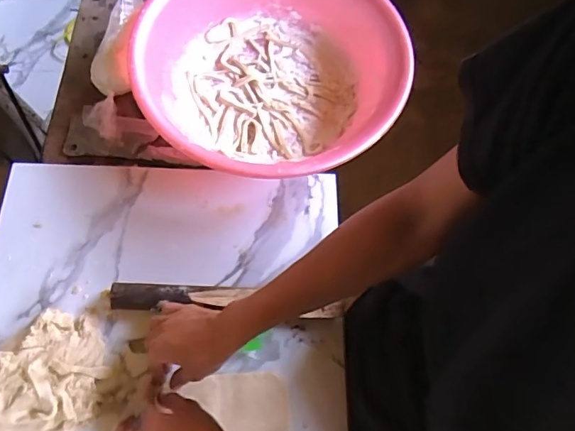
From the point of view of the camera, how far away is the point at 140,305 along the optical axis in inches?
23.99

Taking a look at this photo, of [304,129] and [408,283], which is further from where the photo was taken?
[304,129]

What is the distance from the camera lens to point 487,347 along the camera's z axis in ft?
1.108

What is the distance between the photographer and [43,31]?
1742mm

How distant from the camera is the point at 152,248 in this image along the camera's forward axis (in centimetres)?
66.2

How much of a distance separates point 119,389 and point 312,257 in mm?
313

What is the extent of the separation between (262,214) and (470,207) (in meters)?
0.368

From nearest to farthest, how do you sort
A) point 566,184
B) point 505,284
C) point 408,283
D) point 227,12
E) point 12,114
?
point 566,184 → point 505,284 → point 408,283 → point 227,12 → point 12,114

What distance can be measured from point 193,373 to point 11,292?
0.966 ft

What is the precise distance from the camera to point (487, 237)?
348 millimetres

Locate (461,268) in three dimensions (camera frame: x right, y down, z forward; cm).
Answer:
(14.0, 4.1, 39.7)

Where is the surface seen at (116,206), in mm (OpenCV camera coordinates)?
(-258, -15, 680)

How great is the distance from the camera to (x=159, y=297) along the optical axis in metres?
0.610

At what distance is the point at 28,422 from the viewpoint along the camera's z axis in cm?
55.2

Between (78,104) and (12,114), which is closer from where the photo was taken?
(78,104)

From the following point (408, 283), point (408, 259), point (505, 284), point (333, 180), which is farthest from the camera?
point (333, 180)

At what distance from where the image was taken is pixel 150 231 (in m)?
0.670

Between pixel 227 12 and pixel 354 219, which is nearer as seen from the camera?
pixel 354 219

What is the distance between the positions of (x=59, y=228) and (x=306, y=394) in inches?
16.23

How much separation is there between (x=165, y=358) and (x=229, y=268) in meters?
0.165

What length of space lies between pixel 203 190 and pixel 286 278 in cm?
25.6

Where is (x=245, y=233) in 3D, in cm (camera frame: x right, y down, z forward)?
(-6.3, 2.5, 68.6)

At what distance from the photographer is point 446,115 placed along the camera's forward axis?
1924mm
